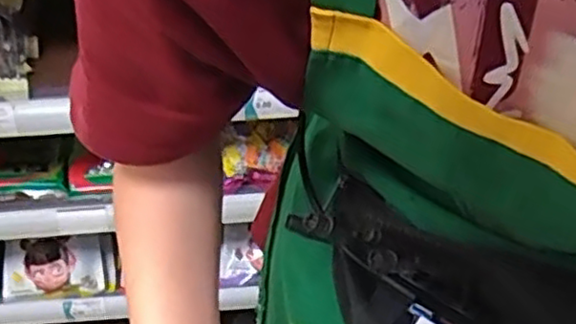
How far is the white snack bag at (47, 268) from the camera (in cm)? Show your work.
Edge pixels: (3, 269), (104, 265)
Real size ≈ 16.3 cm
Size in pixels = √((104 − 3)² + (269 − 265)²) = 101 px
Focal length ≈ 690 px
Depth = focal length × real size / size in pixels = 690 × 16.3 / 101 = 111.4 cm
